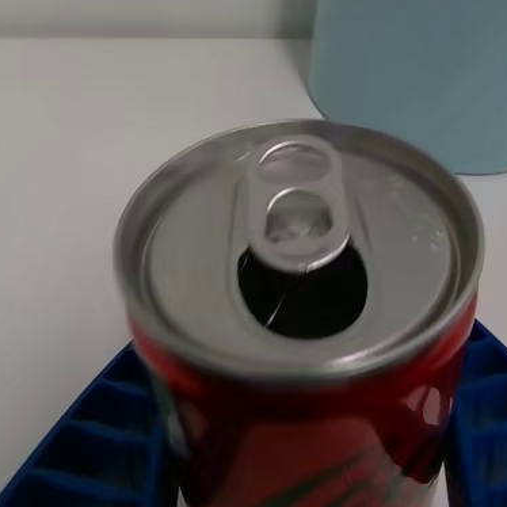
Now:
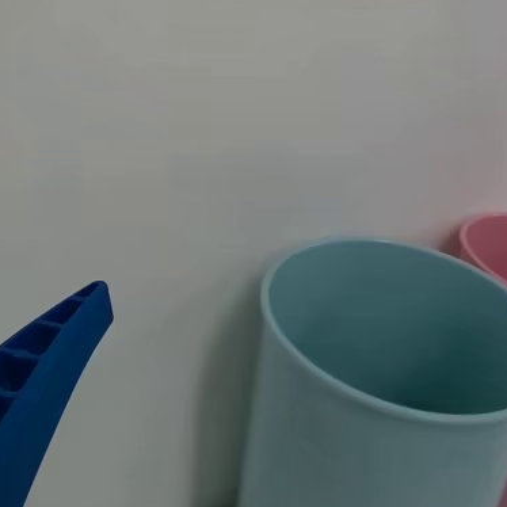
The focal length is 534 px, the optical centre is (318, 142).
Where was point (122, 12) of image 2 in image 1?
out of view
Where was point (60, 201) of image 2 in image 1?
out of view
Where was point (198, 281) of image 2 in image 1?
out of view
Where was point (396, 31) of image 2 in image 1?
out of view
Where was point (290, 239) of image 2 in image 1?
out of view
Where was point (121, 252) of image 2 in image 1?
out of view
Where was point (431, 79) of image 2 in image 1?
out of view
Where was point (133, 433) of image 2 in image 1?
out of view
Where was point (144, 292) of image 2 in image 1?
out of view
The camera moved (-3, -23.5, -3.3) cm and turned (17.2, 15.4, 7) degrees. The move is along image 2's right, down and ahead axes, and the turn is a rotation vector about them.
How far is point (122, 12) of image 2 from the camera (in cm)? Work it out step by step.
Match in image 1: out of view, so can't triangulate
Depth ≈ 25.2 cm
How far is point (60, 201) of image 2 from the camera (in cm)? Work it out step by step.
Match in image 1: out of view, so can't triangulate
Depth ≈ 26.5 cm
